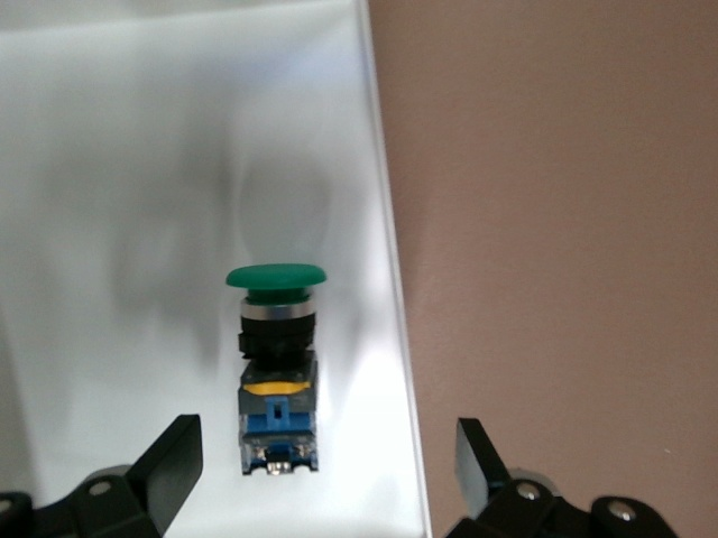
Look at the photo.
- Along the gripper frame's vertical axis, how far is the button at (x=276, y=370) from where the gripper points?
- Shift 0.021 metres up.
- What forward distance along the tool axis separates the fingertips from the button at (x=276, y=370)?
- 0.005 metres or so.
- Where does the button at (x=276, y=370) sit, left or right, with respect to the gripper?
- Left!
